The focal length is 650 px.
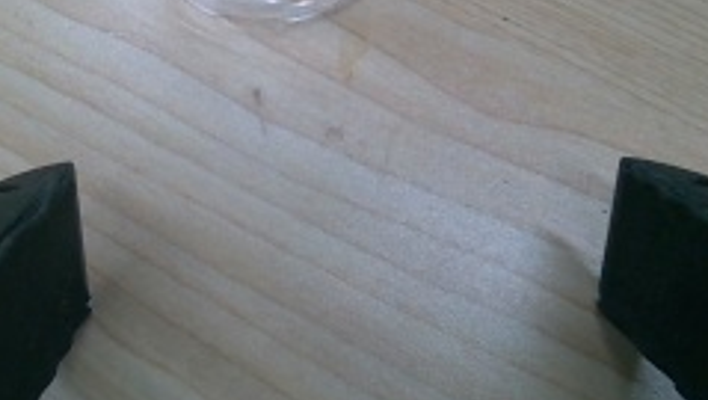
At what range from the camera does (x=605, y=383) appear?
0.101 meters

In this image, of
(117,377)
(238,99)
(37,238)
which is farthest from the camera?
(238,99)

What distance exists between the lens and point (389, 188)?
0.363 feet

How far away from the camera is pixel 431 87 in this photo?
120 millimetres

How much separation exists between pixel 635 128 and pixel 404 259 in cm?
5.0

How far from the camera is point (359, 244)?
0.106 m

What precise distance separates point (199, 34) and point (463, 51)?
5.1cm

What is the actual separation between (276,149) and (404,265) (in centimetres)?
2.9

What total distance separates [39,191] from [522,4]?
0.099 meters

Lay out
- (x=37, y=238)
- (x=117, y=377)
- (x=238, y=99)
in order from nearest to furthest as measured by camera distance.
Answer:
(x=37, y=238) → (x=117, y=377) → (x=238, y=99)

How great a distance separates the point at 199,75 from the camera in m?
0.117

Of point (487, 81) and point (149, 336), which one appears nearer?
point (149, 336)

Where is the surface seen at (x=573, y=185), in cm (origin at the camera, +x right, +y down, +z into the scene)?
(3.7, -0.3, 11.4)

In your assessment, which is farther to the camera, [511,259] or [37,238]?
[511,259]

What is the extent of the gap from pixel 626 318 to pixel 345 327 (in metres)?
0.041

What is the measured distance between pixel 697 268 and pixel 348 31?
0.241 ft

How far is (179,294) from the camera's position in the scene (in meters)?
0.100

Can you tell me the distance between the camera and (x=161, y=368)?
95 millimetres

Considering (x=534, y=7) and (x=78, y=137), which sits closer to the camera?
(x=78, y=137)

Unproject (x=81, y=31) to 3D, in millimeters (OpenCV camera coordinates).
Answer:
(-53, -33, 118)

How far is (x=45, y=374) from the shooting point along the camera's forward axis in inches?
2.92

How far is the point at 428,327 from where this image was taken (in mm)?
102

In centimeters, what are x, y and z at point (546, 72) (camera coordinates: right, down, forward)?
(3.6, -2.4, 12.4)
